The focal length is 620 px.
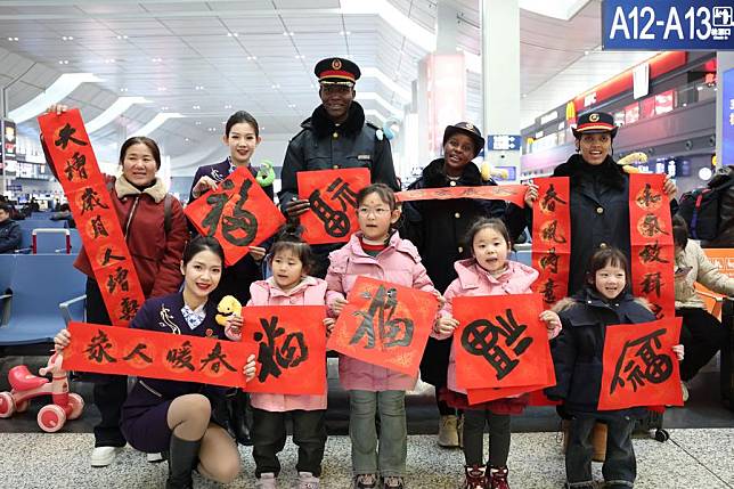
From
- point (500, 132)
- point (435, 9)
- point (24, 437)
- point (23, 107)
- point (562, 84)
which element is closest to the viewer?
point (24, 437)

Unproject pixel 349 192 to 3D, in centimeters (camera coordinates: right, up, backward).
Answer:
(-9, 26, -304)

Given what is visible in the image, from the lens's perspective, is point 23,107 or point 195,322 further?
point 23,107

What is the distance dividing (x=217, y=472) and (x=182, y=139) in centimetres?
3586

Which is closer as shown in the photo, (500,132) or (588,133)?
(588,133)

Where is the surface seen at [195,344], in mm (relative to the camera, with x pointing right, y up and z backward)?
(-701, -410, -2549)

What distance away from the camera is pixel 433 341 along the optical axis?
3.12 m

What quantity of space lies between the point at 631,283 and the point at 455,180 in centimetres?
99

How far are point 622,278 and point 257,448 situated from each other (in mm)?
1740

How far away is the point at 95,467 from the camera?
9.93 ft

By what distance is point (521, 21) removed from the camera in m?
11.7

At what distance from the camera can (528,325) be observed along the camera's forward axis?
2611 mm

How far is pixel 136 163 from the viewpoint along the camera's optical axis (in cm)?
300

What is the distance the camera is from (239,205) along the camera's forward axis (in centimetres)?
308

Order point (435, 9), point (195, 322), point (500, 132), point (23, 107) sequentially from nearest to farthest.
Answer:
point (195, 322) < point (500, 132) < point (435, 9) < point (23, 107)

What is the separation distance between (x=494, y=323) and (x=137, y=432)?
5.05ft

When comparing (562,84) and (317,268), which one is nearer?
(317,268)

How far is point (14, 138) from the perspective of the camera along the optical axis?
1867cm

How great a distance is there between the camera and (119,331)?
257 cm

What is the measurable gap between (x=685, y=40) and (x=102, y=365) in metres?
5.07

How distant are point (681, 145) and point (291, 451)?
1208 cm

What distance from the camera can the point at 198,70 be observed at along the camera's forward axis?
18.4m

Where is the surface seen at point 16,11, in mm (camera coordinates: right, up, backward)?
(-6988, 4636, -12438)
